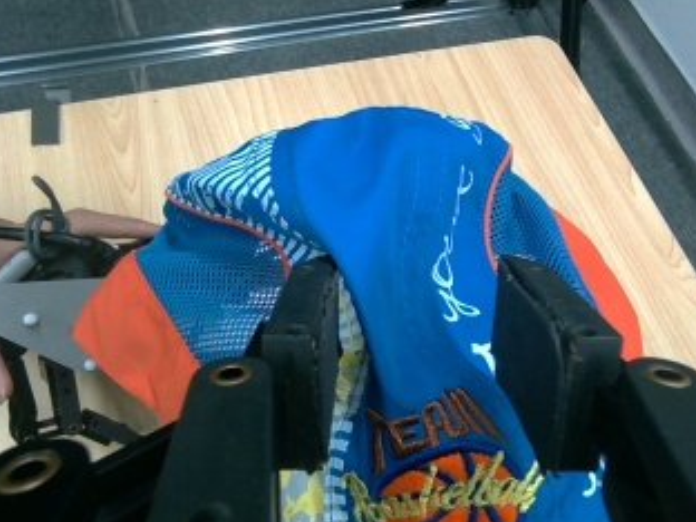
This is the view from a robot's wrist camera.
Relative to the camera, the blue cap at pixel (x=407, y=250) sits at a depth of 13.4cm.
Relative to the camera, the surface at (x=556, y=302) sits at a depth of 7.7cm.
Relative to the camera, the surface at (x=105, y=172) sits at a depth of 41.3cm.
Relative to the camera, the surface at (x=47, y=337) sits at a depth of 23.3cm.
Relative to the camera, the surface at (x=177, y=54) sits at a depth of 126.5cm.
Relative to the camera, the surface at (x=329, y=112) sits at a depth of 46.4cm.
